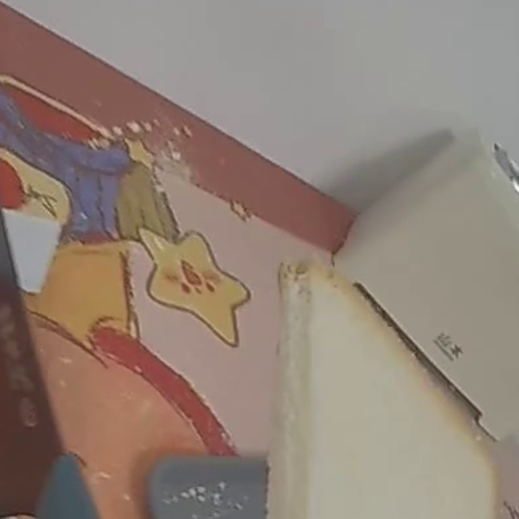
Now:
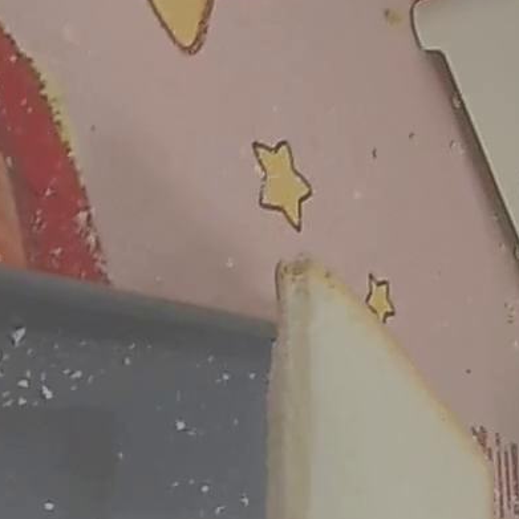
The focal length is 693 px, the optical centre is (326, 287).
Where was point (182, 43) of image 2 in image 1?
[230, 342]
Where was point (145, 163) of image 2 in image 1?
[239, 405]
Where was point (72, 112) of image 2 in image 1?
[204, 392]
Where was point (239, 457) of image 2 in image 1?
out of view
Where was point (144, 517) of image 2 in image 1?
out of view
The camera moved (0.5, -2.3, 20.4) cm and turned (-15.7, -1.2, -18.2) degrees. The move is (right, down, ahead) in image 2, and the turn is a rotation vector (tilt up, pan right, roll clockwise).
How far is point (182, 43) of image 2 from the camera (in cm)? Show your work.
In image 1: (230, 342)
Lens distortion: too large to triangulate
Estimated depth: about 19.3 cm
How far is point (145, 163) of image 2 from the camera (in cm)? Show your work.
In image 1: (239, 405)
Lens distortion: small
Without the rotation = (239, 405) rotated by (15.7, 1.2, 18.2) degrees = (252, 186)
Shift in x = 252 - 145 = 107 px
Pixels from centre = 252 - 326 = -74 px
Depth = (focal length * move right - pixels from centre * move ahead) / shift = (693 * 0.5 - (-74) * 20.4) / 107 = (346.5 - (-1509.6)) / 107 = 1856.1 / 107 = 17.3 cm
